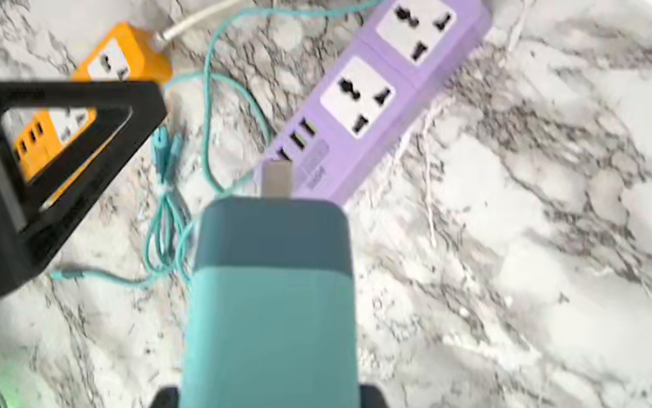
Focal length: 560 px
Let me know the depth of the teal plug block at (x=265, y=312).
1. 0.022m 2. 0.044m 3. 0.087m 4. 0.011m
3.
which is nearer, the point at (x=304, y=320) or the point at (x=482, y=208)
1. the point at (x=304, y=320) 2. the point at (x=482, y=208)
1.
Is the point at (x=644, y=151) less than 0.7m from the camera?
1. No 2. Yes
2.
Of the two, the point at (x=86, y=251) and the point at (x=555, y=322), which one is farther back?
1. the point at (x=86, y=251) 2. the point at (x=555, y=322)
1.
